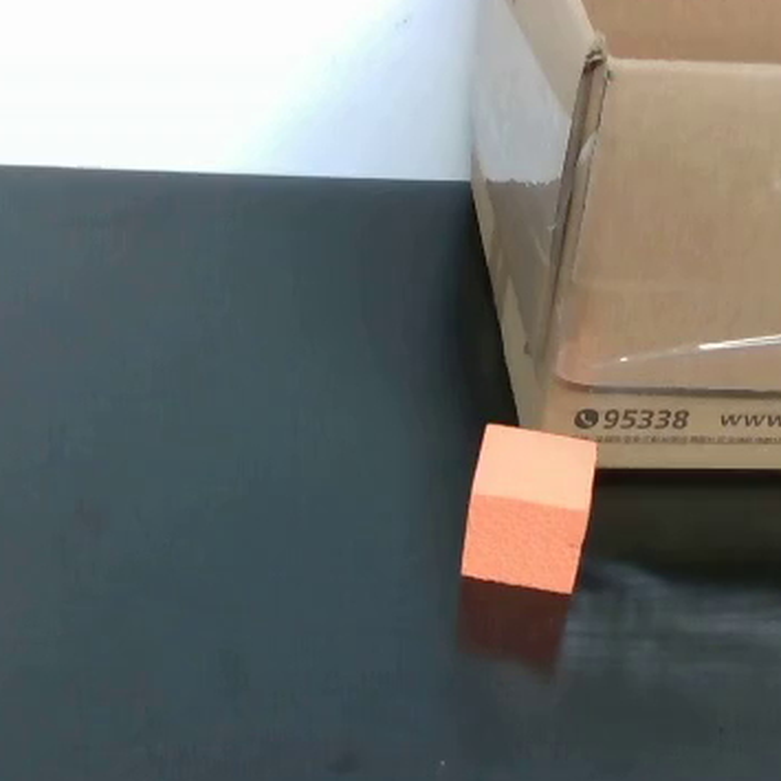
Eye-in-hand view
(1) Sliding the camera sideways to get the orange foam cube located at column 531, row 493 out of the shot quickest, which way should it move, left or right?
Solution: Left
(2) If this photo were flipped top-to-bottom, on which side of centre would the orange foam cube located at column 531, row 493 be: left or right?
Solution: Right
